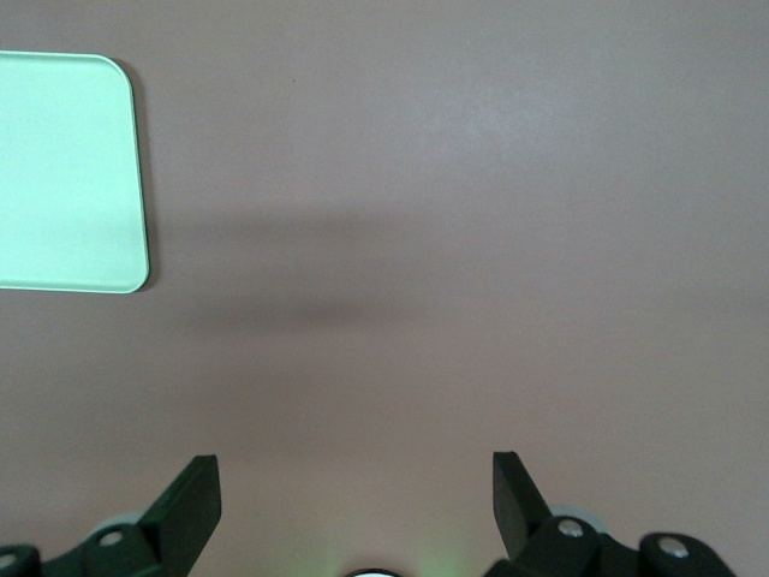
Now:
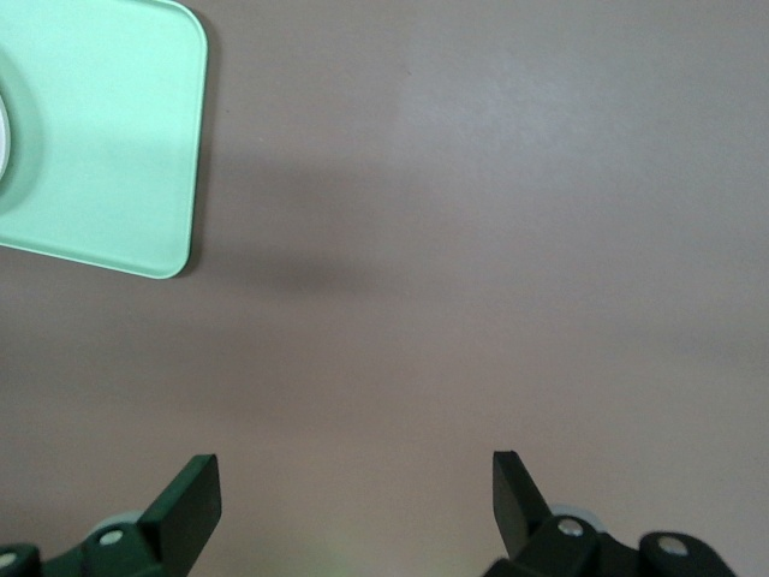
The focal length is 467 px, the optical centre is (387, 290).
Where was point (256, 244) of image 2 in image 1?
[196, 248]
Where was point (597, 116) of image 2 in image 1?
[462, 87]
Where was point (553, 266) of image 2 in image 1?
[455, 225]
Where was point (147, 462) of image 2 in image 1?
[137, 463]
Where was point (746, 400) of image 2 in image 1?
[661, 321]
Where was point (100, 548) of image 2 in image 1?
on the gripper
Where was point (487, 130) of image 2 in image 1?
[371, 116]
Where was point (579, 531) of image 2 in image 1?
on the gripper
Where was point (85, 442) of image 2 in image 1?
[81, 453]
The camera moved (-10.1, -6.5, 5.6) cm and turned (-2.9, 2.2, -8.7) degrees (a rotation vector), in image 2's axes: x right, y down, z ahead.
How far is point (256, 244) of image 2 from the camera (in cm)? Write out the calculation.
Same point in image 1: (196, 248)
Lens distortion: small
With the camera's turn undone = (196, 248) rotated by (2.9, -2.2, 8.7) degrees = (184, 193)
Shift in x = 184 - 256 = -72 px
Pixels from centre = 184 - 387 = -203 px
Depth = (focal length · move right - pixels from centre · move ahead) / shift = (467 · (-10.1) - (-203) · 5.6) / (-72) = (-4716.7 - (-1136.8)) / (-72) = -3579.9 / (-72) = 49.7 cm
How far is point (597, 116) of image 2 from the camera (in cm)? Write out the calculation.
Same point in image 1: (462, 87)
Lens distortion: small
With the camera's turn undone = (462, 87) rotated by (2.9, -2.2, 8.7) degrees = (477, 73)
Shift in x = 477 - 597 = -120 px
Pixels from centre = 477 - 387 = 90 px
Depth = (focal length · move right - pixels from centre · move ahead) / shift = (467 · (-10.1) - 90 · 5.6) / (-120) = (-4716.7 - 504) / (-120) = -5220.7 / (-120) = 43.5 cm
